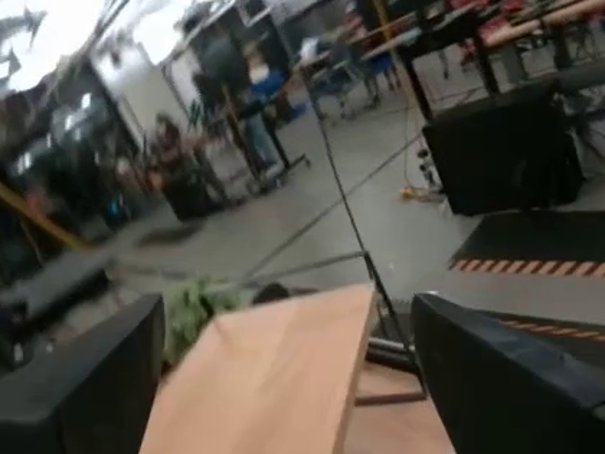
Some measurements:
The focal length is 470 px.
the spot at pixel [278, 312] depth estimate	48.1 cm.
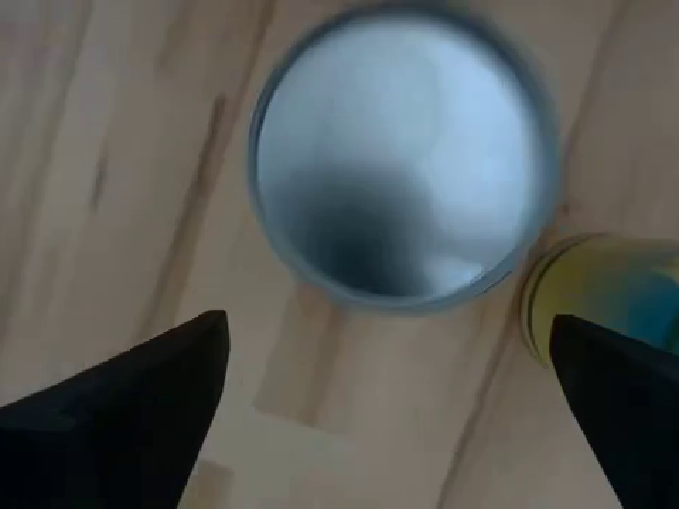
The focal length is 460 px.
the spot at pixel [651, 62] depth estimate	18.8 cm.
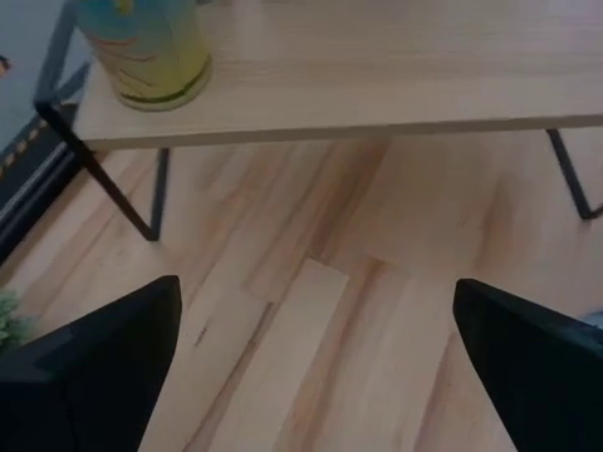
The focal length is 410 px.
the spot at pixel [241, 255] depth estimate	36.8 cm.
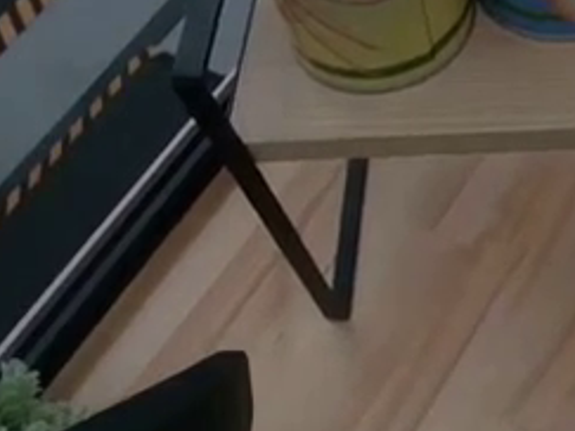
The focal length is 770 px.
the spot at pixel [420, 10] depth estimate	23.8 cm.
